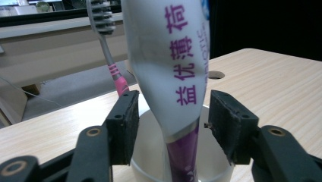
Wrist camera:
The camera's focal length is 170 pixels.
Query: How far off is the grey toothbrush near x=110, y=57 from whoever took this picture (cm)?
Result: 14.4 centimeters.
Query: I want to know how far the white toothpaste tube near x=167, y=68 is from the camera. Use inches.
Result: 2.6 inches.
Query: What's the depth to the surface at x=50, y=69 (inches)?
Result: 50.7 inches.
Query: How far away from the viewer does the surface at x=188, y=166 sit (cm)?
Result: 8.3 centimeters.
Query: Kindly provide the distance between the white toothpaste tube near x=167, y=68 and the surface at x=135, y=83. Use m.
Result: 1.791 meters.
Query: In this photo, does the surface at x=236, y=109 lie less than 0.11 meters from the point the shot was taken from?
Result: Yes.
